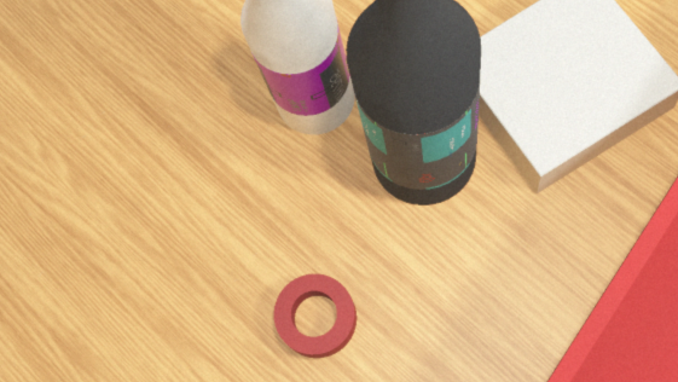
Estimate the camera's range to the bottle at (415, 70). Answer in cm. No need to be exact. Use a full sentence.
The estimated depth of the bottle at (415, 70) from the camera is 55cm.
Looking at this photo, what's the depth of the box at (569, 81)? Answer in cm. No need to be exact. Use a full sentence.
The depth at the box at (569, 81) is 72cm.
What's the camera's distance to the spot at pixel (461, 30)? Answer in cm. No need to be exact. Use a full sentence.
The distance between the lens and the spot at pixel (461, 30) is 55cm.
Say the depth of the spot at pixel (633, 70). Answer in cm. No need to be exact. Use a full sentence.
From where the picture was taken, the spot at pixel (633, 70) is about 71cm away.
